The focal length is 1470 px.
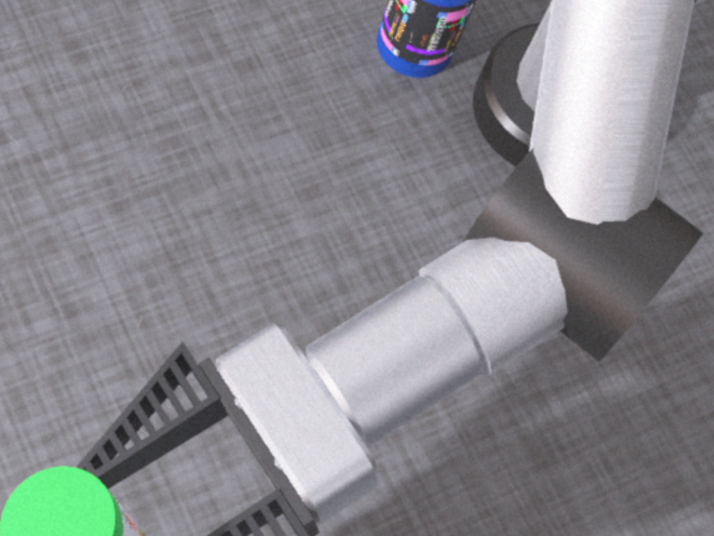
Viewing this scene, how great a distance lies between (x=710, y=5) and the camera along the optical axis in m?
1.021

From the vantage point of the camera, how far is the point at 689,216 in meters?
0.942

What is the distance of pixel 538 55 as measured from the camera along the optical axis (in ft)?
2.896

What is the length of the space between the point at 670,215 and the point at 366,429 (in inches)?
6.55

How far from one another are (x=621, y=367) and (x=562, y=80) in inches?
12.01

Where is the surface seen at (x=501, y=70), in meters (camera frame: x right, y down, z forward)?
(0.090, -0.124, 0.922)

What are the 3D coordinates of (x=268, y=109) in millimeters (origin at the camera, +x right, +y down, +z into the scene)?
(-55, -100, 920)

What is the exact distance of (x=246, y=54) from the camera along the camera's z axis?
0.935 metres

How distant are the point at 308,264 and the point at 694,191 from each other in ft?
0.857

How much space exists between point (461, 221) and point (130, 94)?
8.65 inches

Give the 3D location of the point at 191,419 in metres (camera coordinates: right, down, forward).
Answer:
(-0.074, 0.067, 0.651)

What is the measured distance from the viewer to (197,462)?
813mm

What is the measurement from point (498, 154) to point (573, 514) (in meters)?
0.234

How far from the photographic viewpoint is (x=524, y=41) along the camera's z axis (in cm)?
93.5

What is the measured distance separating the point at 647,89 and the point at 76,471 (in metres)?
0.285

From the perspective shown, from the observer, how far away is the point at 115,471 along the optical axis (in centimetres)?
64.8

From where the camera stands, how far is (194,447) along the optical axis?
816mm

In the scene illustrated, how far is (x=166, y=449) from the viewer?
661 millimetres
